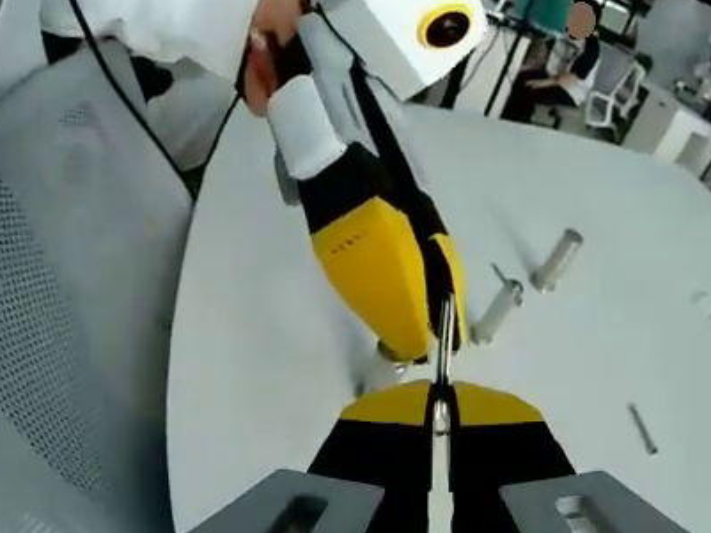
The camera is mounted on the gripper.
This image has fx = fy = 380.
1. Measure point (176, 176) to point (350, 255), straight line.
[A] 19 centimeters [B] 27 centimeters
B
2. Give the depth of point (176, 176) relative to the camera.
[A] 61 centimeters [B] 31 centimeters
B
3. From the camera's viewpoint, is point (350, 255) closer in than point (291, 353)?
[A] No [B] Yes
B
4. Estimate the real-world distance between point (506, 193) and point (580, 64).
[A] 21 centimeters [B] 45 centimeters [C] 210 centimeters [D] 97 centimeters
C
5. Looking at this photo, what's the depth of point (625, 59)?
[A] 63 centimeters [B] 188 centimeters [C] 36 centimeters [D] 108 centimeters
B
